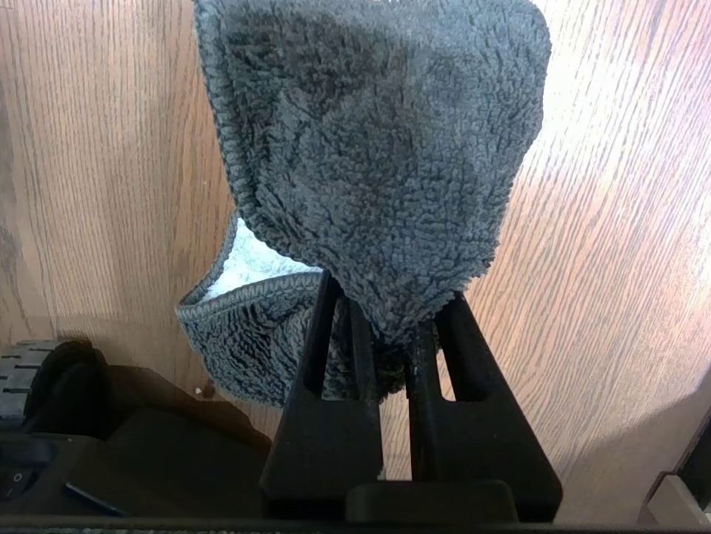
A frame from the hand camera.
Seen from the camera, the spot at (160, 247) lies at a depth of 17.7 inches.
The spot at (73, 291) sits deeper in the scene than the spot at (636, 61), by 3.2 inches.
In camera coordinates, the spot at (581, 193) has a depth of 16.8 inches.
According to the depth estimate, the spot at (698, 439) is 20.7 inches from the camera.
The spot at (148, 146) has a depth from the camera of 16.2 inches.
